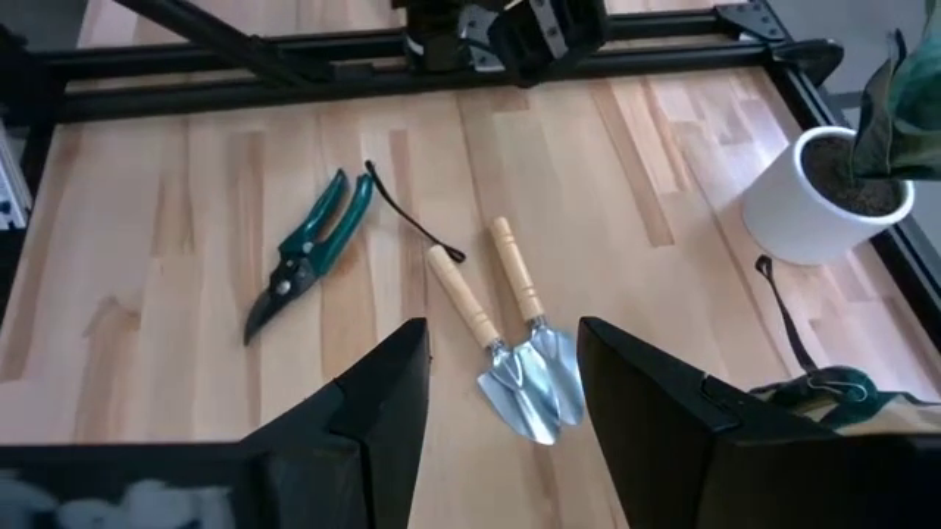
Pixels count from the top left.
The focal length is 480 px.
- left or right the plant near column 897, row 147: right
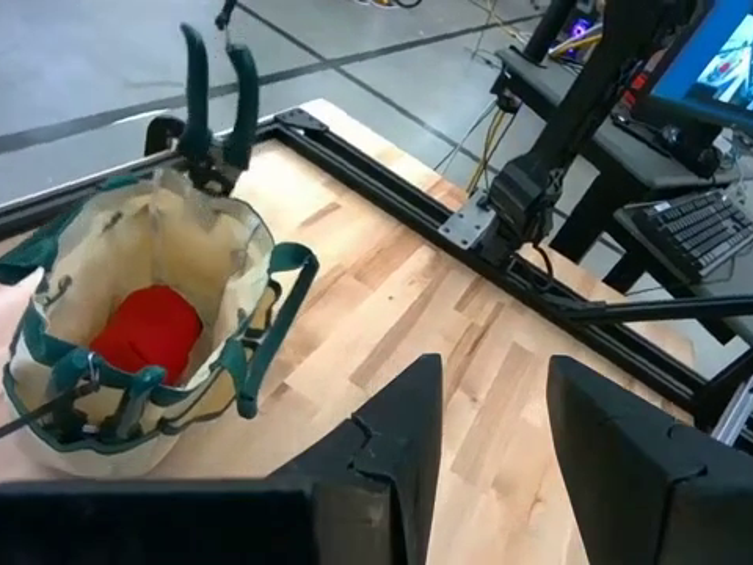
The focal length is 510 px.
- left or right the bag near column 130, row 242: left
